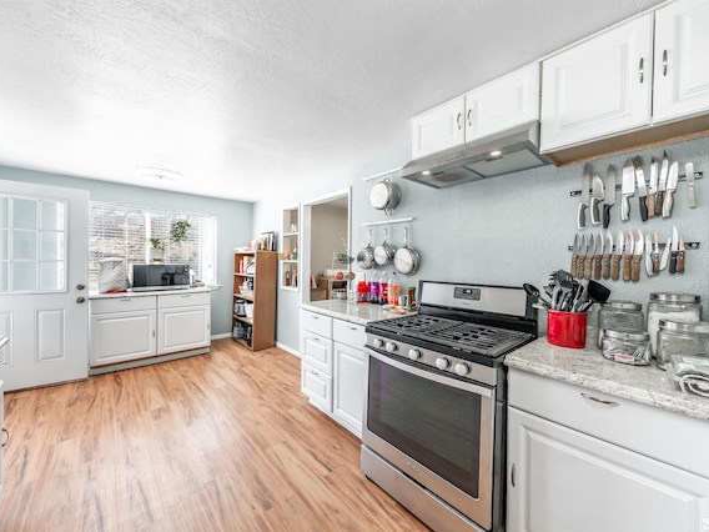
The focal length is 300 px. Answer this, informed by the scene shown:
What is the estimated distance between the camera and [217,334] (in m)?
4.88

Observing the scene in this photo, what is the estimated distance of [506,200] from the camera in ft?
6.31

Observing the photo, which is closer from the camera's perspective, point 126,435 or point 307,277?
point 126,435

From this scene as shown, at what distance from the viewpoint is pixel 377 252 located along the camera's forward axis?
2.71 m

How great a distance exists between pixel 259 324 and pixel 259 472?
2.58 m

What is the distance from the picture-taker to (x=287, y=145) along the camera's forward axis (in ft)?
8.84

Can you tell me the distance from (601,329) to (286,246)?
3698 mm

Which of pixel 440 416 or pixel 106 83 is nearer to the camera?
pixel 440 416

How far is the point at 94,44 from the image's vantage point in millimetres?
1413

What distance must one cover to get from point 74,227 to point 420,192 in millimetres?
3539

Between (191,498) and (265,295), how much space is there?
2.85m

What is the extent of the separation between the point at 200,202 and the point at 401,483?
4628 mm

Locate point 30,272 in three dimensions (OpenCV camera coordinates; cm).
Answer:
(-321, 7, 296)

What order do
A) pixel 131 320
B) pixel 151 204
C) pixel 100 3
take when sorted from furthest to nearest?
pixel 151 204 > pixel 131 320 > pixel 100 3

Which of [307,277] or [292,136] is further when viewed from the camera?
[307,277]

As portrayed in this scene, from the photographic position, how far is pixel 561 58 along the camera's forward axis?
4.56 feet

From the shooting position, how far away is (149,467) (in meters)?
1.87

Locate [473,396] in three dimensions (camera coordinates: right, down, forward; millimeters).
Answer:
(530, 580, 1333)

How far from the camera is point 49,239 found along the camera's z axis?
3.04 m

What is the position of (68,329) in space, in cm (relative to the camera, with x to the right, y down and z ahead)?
(-296, 65, 307)

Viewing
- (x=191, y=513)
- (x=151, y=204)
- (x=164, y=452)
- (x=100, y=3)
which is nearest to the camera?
(x=100, y=3)

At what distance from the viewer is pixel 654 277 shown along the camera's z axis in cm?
141

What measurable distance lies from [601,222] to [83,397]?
4.25 meters
